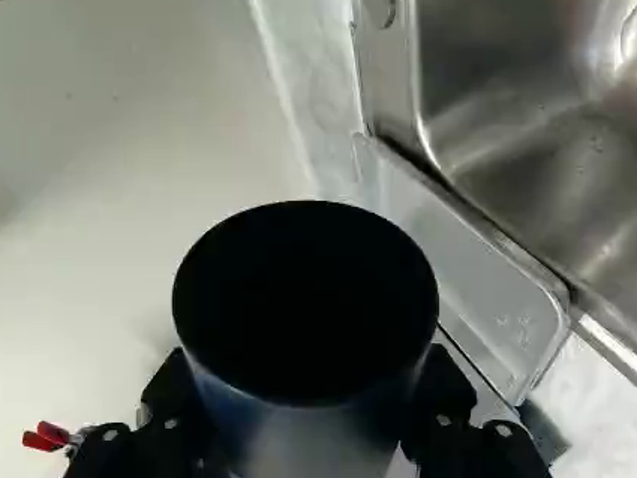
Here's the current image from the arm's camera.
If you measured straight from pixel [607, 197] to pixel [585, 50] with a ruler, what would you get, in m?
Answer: Around 0.161 m.
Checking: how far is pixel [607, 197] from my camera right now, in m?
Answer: Around 0.319 m.
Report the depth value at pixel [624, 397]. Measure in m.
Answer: Around 0.279 m.
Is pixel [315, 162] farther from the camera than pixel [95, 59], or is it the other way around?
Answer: Pixel [315, 162].
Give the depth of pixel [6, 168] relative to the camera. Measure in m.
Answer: Around 0.381 m.
